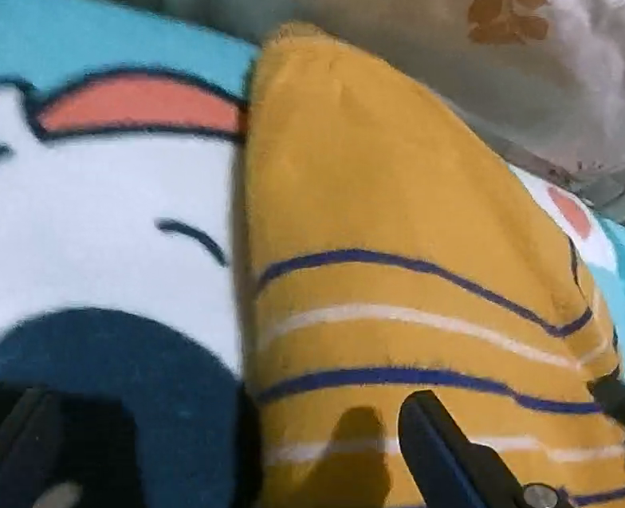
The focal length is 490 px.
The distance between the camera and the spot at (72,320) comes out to 153 mm.
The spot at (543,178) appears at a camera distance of 379 mm.
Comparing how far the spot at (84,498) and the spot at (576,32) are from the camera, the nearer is the spot at (84,498).
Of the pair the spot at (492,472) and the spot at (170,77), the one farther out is the spot at (170,77).
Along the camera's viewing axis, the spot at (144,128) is 202 mm out.
